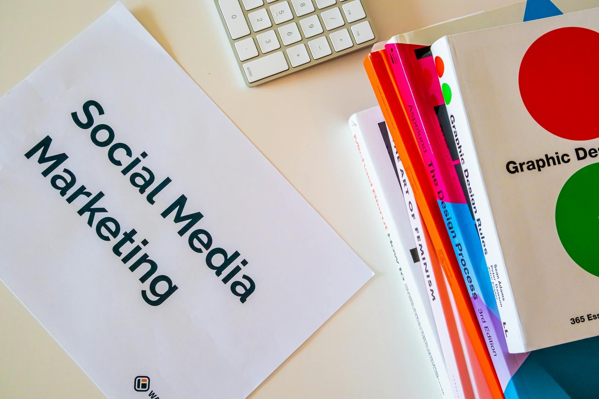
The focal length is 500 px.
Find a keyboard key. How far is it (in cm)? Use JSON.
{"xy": [265, 66], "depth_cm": 39.2}
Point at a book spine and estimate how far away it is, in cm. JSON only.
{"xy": [452, 200], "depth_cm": 34.5}
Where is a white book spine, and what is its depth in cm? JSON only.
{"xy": [479, 199], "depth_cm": 32.1}
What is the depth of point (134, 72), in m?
0.391
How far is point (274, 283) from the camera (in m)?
0.387
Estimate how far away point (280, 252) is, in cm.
39.0
